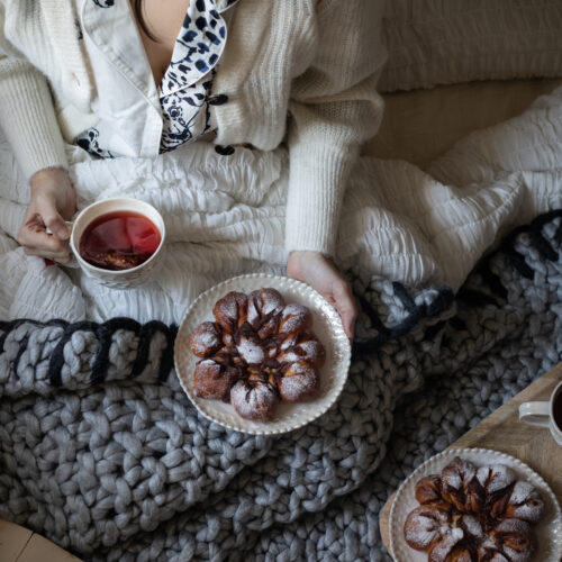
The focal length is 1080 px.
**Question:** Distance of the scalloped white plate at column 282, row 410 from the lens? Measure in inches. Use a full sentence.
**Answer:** The scalloped white plate at column 282, row 410 appears at a camera distance of 47.1 in.

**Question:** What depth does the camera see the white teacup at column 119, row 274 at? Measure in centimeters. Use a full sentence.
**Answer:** From where the picture was taken, the white teacup at column 119, row 274 is about 115.4 cm away.

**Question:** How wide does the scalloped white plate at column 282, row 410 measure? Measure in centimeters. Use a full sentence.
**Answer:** Edge to edge, the scalloped white plate at column 282, row 410 spans 19.9 cm.

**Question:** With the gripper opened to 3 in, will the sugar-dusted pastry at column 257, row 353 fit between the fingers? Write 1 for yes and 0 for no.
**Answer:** 0

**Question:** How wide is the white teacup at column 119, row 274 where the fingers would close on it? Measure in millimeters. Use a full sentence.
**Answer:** Width-wise, the white teacup at column 119, row 274 comes in at 101 mm.

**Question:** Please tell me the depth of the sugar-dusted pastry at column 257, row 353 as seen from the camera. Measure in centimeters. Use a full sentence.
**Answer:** In this image, the depth of the sugar-dusted pastry at column 257, row 353 is roughly 121.0 cm.

